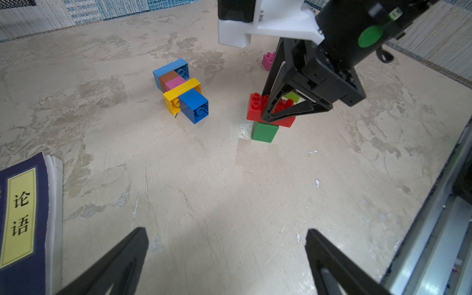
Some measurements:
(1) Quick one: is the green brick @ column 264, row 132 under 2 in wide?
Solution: yep
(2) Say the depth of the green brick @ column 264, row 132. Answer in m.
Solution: 0.246
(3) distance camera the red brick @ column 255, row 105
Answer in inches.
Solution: 8.9
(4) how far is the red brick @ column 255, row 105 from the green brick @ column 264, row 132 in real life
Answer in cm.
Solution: 4.3
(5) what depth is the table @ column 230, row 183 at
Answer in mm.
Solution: 222
